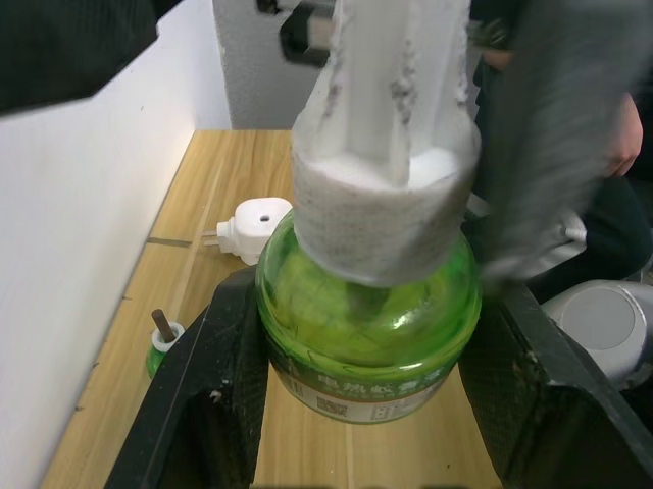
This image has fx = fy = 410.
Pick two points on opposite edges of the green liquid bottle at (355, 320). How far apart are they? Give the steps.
True size ≈ 3.6 cm
Opposite edges: (258, 308), (470, 336)
Apparent size = √((470 − 258)² + (336 − 308)²) = 214 px
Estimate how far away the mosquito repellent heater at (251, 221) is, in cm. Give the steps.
True size ≈ 6.2 cm
Opposite edges: (231, 253), (266, 198)
Apparent size = √((266 − 231)² + (253 − 198)²) = 65 px
Distance from the camera = focal length × true size ÷ apparent size = 410 × 6.2 ÷ 65 = 39.1 cm
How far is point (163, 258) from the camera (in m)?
0.40
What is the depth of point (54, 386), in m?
0.28
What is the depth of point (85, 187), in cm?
31.8
